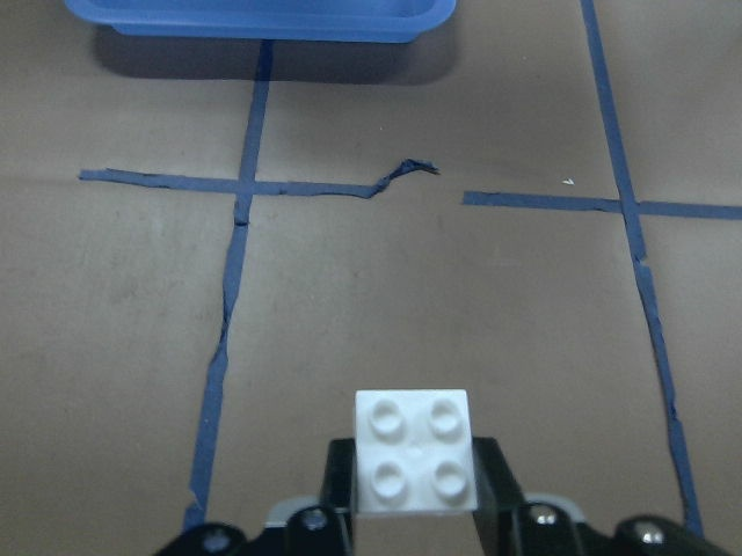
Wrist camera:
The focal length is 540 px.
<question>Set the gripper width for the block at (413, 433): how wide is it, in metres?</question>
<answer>0.031 m</answer>
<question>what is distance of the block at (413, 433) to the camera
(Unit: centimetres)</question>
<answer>14.8 cm</answer>
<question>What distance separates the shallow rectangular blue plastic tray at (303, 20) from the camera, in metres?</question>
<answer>0.352 m</answer>
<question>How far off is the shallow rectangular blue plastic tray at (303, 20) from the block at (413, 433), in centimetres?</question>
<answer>29.9 cm</answer>
